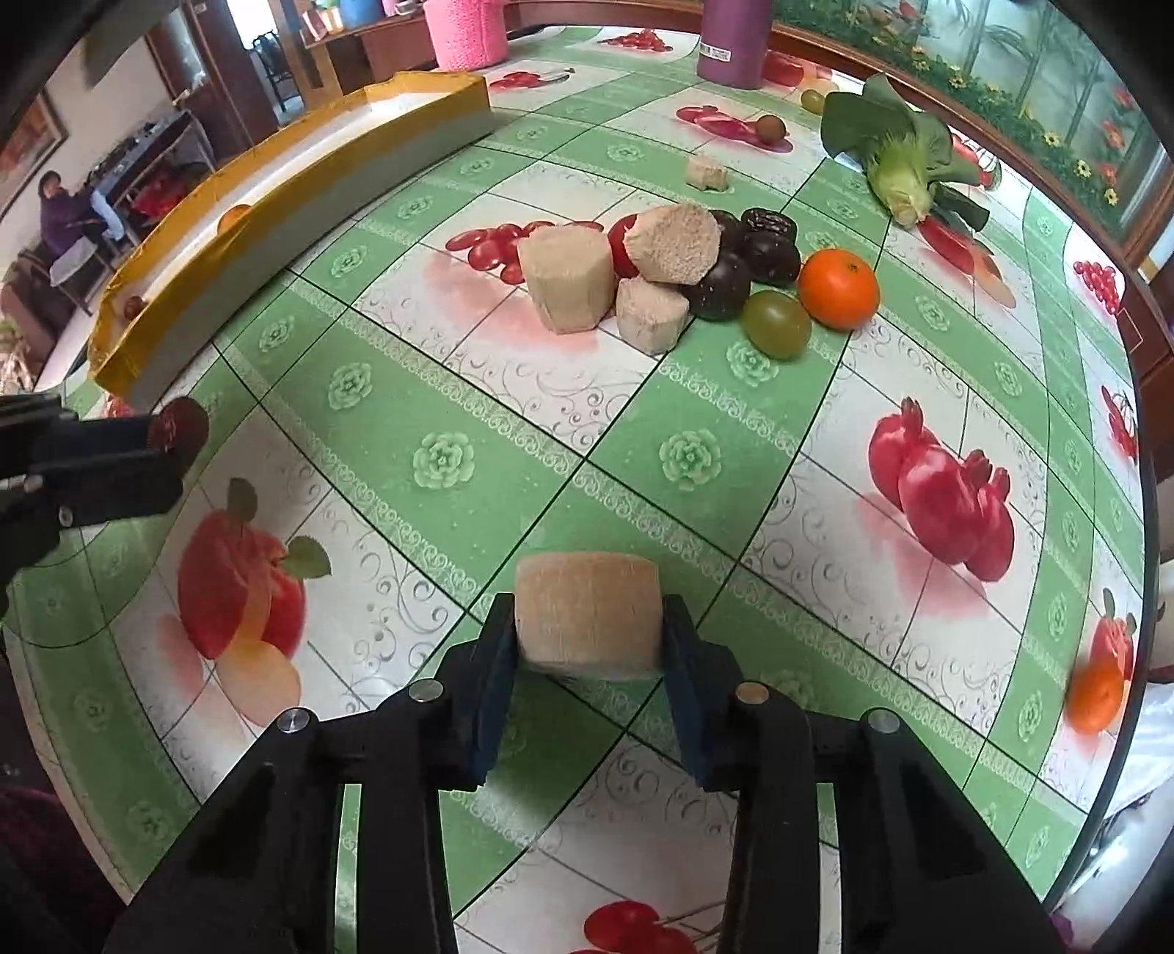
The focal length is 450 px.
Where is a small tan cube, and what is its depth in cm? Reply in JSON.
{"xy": [585, 610], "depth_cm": 9.9}
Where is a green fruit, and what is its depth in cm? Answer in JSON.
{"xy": [776, 323], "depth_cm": 14.0}
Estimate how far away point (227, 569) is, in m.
0.132
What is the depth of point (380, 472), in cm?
14.4
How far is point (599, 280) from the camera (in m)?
0.139
